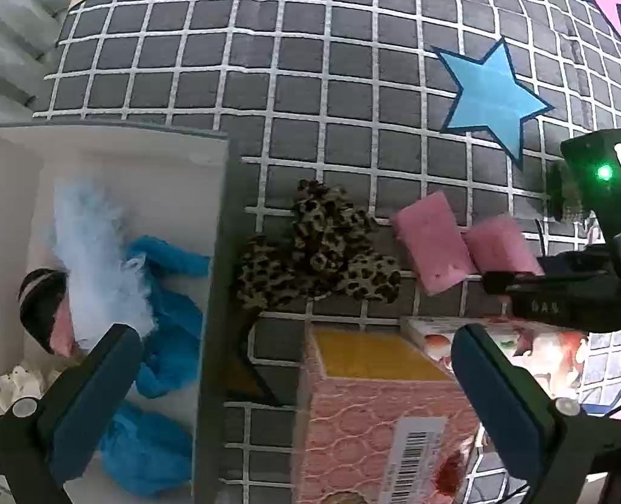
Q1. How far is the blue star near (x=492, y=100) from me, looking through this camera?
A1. Relative to the camera, the blue star near (x=492, y=100) sits at a depth of 295 mm.

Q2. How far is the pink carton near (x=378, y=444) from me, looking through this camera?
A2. Relative to the camera, the pink carton near (x=378, y=444) sits at a depth of 138 mm.

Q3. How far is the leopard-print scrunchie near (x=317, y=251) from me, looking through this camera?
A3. Relative to the camera, the leopard-print scrunchie near (x=317, y=251) sits at a depth of 246 mm.

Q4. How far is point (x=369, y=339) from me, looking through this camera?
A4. Relative to the camera, point (x=369, y=339) sits at a depth of 255 mm.

